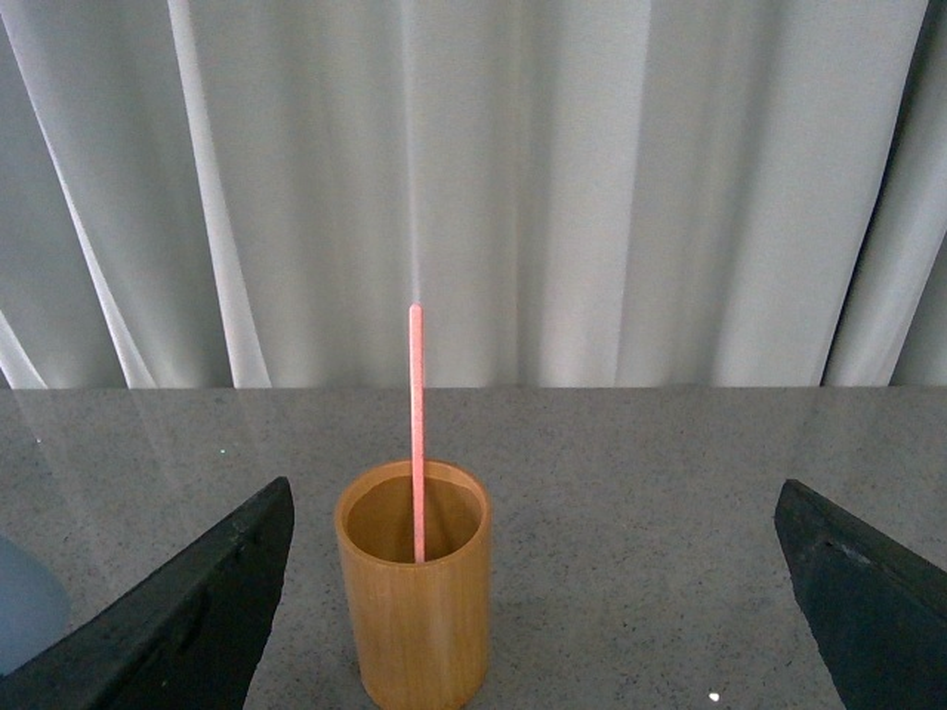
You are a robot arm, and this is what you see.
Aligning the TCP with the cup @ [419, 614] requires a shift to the left.
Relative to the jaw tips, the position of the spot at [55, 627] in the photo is lower.
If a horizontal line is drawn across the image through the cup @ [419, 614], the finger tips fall above it.
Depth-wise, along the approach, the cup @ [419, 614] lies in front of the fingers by 11.5 cm.
